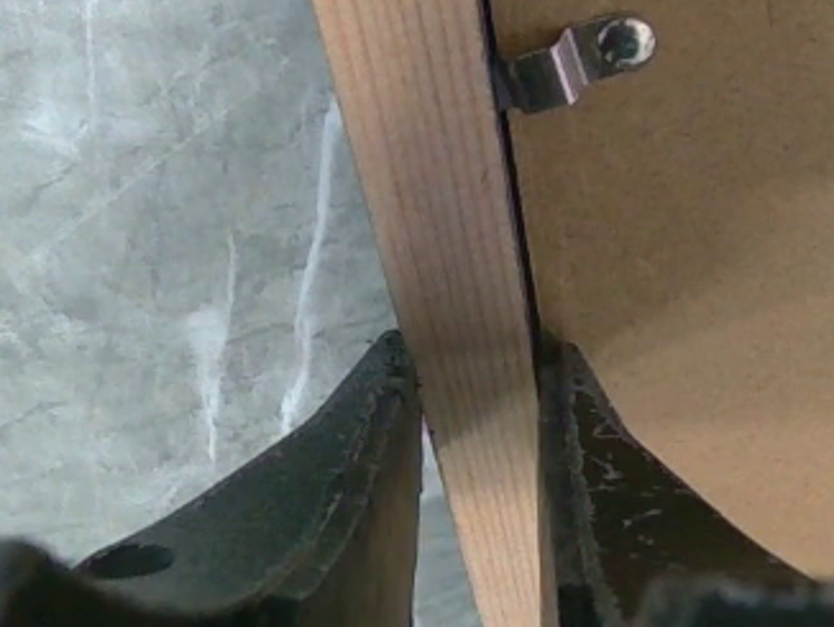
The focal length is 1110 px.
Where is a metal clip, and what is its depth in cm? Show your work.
Position in the image: (602, 49)
Edges: (503, 102), (649, 23)
Size in the image = √((649 − 503)² + (102 − 23)²) = 166 px
Actual size ≈ 1.8 cm
Distance from the camera = focal length × actual size / size in the image = 1110 × 1.8 / 166 = 12.0 cm
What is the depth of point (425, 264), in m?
0.130
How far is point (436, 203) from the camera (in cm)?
12.4
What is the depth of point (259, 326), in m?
0.155
